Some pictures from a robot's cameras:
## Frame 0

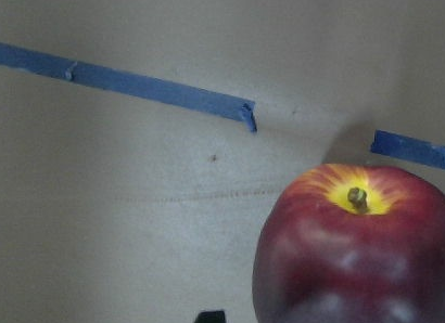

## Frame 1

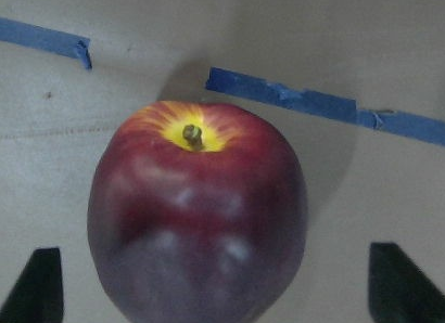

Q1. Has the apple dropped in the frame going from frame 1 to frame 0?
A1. yes

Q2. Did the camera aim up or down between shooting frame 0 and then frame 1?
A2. down

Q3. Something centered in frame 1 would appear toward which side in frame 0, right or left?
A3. right

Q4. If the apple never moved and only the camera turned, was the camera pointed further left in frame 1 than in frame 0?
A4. no

